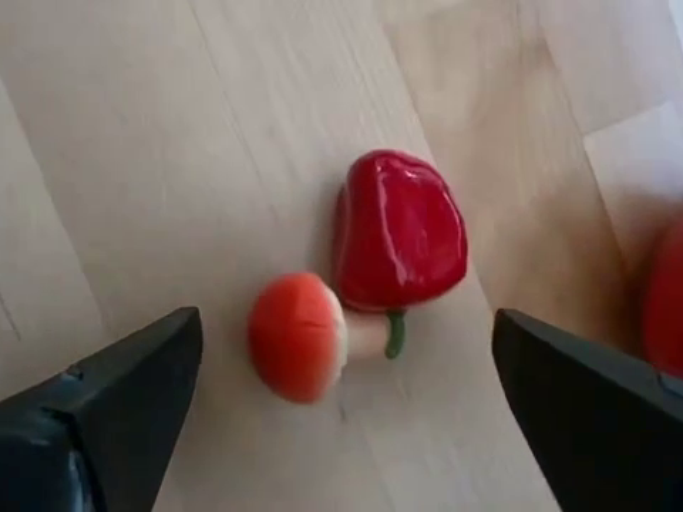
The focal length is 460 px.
Give the lateral move that would center the gripper on the small red pepper at 400,232. [millimetres] A rough figure will do. Digits only. Positive means right.
=> 11
What up/down adjustment of the end effector, in its own frame, centers it on the small red pepper at 400,232, in millimetres? A rough figure will do. Digits only. Positive means up.
=> 25
lateral offset of the red-capped mushroom at 302,337 from the gripper fingers, in millimetres? A rough figure will do. Digits only. Positive means right.
=> -11
